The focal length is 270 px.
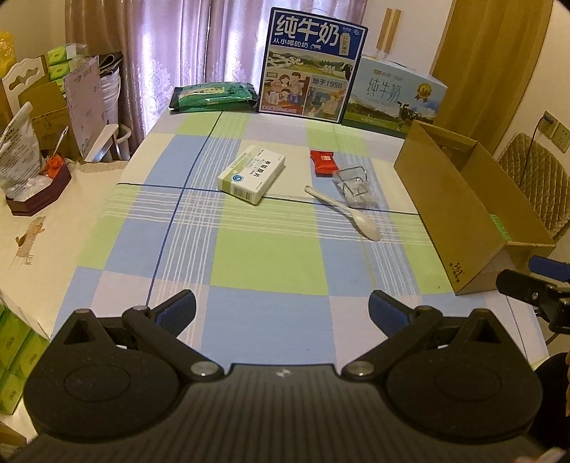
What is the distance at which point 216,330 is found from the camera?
0.270m

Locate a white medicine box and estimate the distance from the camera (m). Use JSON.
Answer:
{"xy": [252, 175], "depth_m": 0.422}

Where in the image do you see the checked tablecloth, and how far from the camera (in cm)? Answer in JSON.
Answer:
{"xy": [271, 256], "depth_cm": 35.3}

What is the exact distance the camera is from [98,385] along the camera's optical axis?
44 millimetres

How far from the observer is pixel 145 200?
381 mm

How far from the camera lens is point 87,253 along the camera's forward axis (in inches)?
11.71

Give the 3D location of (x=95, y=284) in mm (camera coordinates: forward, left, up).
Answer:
(270, 237, -71)

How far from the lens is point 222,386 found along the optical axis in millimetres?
53

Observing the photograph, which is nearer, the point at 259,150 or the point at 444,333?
the point at 444,333

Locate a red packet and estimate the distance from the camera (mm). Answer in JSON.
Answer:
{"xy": [323, 162], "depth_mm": 494}

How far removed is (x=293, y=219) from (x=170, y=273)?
0.196 meters

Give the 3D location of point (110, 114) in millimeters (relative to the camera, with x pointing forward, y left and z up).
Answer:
(1172, 970, 638)

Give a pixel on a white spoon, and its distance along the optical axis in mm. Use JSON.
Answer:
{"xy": [365, 225], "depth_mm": 402}

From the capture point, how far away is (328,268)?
35.6 cm

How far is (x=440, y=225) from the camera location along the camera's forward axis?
0.401 meters

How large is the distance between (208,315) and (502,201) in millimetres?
607

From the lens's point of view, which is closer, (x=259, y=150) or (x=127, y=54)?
(x=259, y=150)

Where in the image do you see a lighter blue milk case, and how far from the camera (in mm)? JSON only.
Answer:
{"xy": [395, 98], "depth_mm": 596}

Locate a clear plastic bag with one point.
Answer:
(355, 188)

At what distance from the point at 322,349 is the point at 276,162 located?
316mm

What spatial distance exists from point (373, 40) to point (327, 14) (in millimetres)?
351

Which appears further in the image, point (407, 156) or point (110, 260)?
point (407, 156)

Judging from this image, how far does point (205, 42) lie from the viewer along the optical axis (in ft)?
3.865
